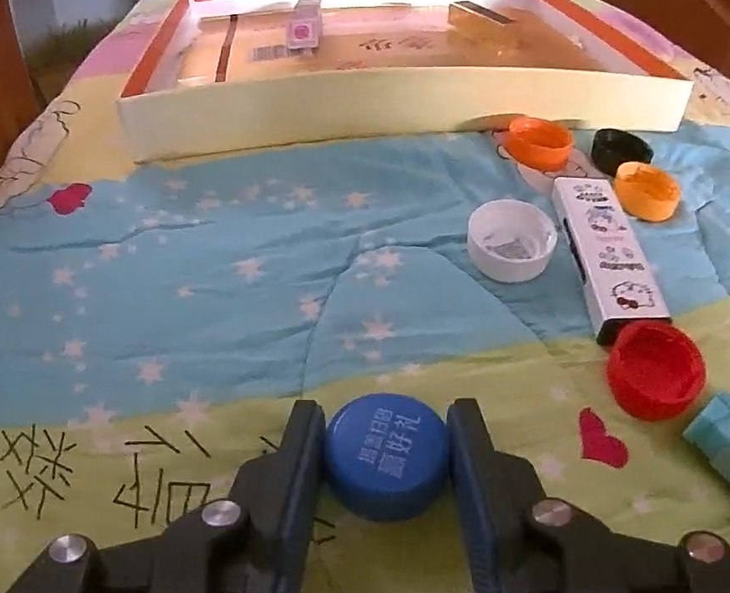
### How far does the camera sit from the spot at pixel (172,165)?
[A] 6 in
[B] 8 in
B

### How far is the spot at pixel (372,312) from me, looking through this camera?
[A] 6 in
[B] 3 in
A

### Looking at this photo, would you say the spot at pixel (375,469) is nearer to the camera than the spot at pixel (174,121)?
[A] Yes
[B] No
A

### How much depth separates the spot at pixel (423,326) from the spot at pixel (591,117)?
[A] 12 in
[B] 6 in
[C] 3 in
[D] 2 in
C

